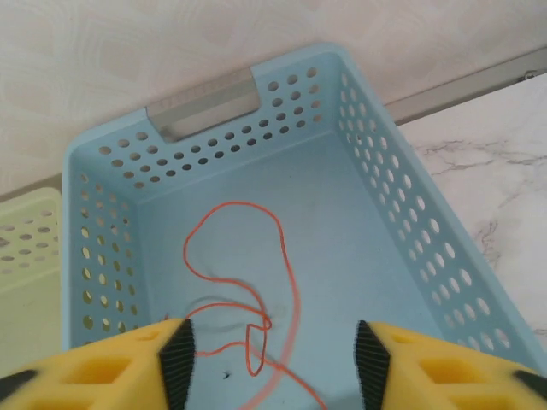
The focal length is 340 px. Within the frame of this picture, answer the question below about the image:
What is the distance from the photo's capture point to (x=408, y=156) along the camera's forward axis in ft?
0.618

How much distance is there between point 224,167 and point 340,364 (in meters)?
0.176

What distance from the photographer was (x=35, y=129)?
233 millimetres

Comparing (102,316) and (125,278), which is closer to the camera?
(102,316)

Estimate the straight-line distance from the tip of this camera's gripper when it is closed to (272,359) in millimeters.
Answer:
149

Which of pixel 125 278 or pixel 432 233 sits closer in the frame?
pixel 432 233

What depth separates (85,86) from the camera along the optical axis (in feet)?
0.711

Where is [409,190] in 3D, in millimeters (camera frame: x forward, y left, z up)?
(199, -81, 10)

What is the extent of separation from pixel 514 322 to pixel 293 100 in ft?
0.648

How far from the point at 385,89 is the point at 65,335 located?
0.990 feet

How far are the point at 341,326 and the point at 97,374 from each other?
7.22 inches

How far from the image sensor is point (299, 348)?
22.7 centimetres

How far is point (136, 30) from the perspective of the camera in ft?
0.646

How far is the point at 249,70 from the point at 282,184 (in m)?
0.093

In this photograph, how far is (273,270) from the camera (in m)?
0.253

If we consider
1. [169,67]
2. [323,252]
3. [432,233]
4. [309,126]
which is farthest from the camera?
[309,126]

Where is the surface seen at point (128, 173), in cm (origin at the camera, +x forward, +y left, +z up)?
(26.7, 11.5, 2.7)

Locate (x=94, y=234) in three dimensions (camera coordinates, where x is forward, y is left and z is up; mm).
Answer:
(226, 121, -18)

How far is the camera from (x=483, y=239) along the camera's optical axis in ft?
0.782

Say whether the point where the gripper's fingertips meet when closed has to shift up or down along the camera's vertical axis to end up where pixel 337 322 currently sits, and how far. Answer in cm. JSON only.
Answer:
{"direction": "down", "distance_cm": 4.3}

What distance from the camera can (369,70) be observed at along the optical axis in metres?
0.279

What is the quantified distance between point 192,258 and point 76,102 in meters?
0.138

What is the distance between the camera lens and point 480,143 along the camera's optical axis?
10.70 inches

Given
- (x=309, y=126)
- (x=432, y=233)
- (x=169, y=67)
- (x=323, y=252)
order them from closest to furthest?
(x=432, y=233) → (x=169, y=67) → (x=323, y=252) → (x=309, y=126)

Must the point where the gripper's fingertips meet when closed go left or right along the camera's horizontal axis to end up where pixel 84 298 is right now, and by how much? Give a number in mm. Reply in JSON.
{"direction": "left", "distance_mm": 111}

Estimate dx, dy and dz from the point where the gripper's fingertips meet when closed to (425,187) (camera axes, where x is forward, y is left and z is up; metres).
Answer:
(0.086, -0.080, 0.046)
